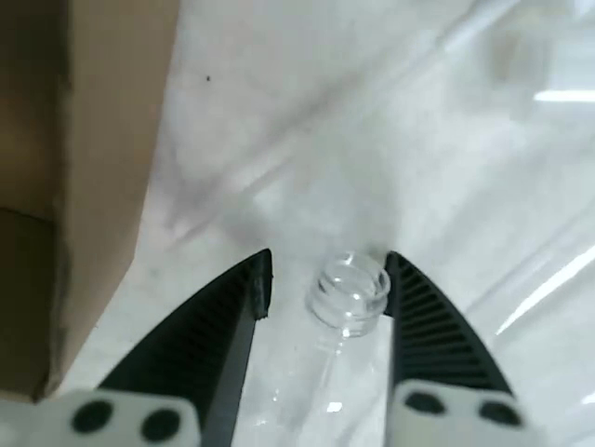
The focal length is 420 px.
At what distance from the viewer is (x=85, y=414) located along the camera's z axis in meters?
0.073

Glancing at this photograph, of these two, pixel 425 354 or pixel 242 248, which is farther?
pixel 242 248

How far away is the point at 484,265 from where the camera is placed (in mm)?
146

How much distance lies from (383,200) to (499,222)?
0.038 m

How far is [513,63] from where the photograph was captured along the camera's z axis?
0.366ft

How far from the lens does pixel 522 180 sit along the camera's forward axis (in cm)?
12.9

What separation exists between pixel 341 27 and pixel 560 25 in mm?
55

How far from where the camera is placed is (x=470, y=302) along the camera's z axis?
15.5 cm

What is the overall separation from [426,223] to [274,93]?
0.212 ft

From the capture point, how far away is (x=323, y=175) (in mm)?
134

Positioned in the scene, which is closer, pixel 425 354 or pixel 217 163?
pixel 425 354

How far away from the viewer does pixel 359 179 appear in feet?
0.439

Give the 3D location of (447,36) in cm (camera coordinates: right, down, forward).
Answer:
(3.6, -4.9, 10.9)

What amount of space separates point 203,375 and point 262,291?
40 millimetres

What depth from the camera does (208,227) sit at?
5.85 inches

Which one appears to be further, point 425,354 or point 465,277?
point 465,277

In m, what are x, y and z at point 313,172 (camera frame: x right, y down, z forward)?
(0.002, -0.016, 0.134)

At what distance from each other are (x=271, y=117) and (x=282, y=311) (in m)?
0.079

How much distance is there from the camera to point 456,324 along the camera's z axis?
0.337 ft

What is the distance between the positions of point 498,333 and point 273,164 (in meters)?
0.108

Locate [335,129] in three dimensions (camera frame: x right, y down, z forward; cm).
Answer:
(0.8, -2.8, 12.6)
